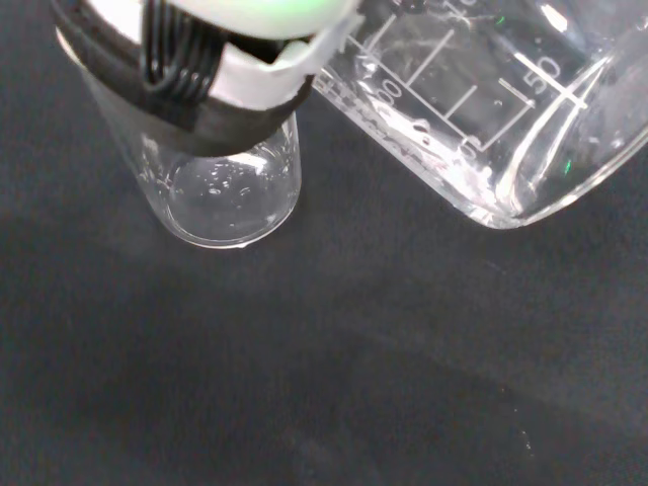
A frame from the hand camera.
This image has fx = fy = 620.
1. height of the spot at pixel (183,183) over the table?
Its height is 29 millimetres.
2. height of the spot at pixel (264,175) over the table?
It's 17 millimetres up.
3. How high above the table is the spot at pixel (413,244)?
Its height is 0 millimetres.
